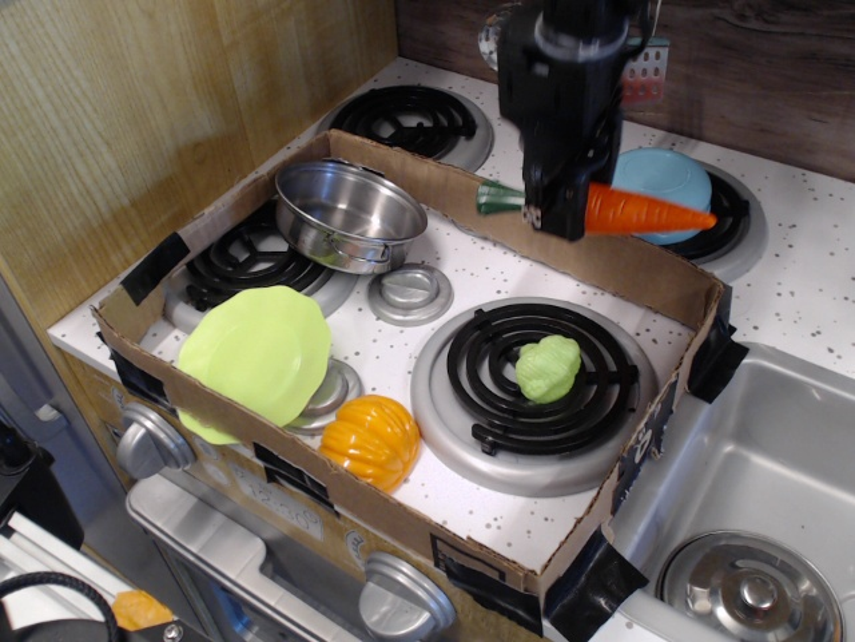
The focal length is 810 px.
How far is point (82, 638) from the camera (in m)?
0.270
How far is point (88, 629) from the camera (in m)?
0.272
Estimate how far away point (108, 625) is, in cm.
27.2
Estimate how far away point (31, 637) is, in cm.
27.1
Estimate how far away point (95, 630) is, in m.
0.271
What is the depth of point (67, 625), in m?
0.273
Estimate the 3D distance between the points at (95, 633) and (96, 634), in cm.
0.1
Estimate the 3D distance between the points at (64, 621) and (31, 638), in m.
0.011
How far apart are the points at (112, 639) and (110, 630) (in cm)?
0.4
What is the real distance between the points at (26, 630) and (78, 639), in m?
0.019
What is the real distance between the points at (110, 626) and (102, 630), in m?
0.003
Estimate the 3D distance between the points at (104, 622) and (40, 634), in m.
0.021
